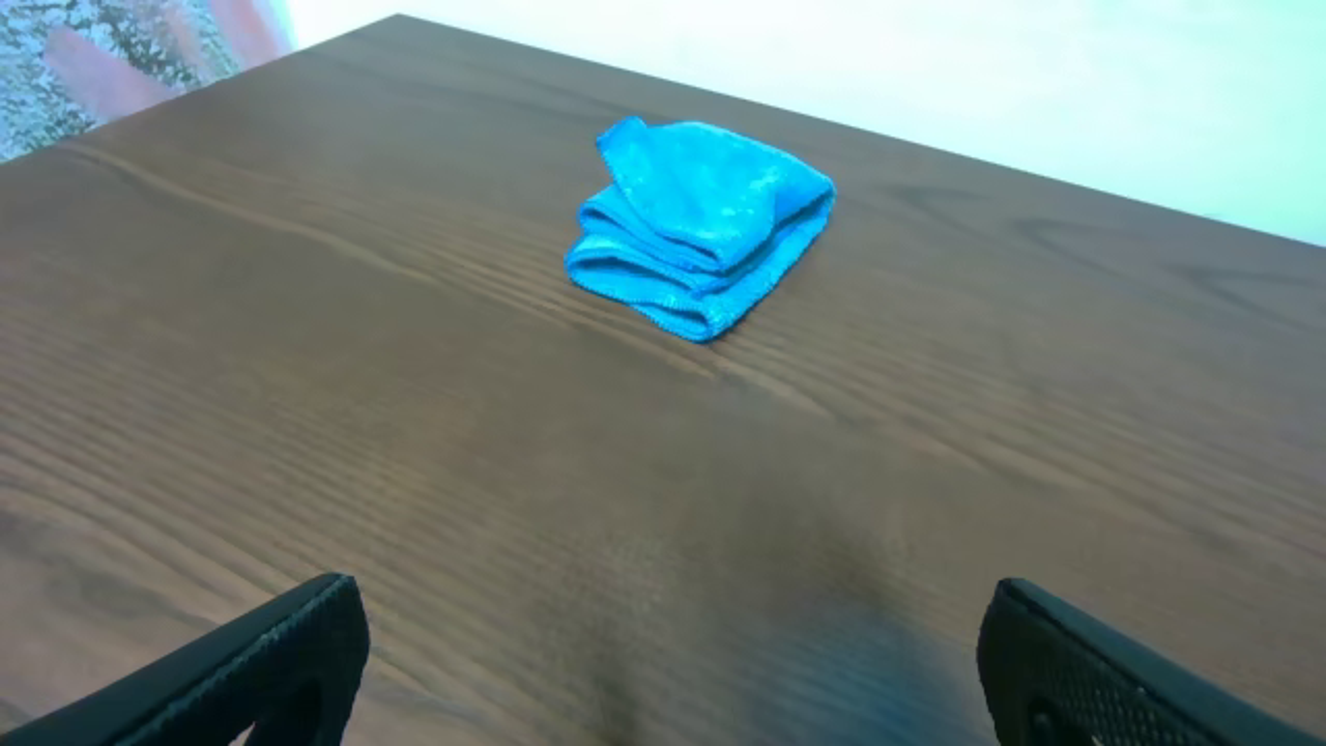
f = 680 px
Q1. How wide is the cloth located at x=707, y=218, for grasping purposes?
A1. That'd be about 11.2 cm.

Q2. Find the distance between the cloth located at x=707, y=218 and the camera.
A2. Around 36.4 cm.

